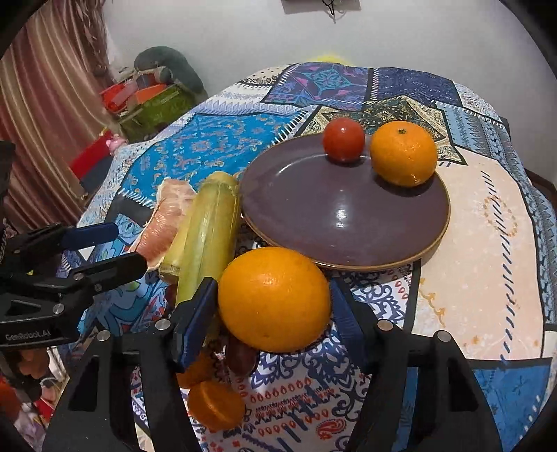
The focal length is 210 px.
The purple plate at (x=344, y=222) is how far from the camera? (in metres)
0.163 metres

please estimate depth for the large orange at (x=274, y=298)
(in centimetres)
9.1 centimetres

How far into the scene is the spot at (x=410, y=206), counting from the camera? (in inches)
6.2 inches

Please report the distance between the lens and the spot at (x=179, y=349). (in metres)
0.062 metres

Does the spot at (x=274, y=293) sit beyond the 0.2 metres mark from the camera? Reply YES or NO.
NO

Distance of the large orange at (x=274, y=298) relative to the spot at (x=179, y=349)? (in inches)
1.8 inches

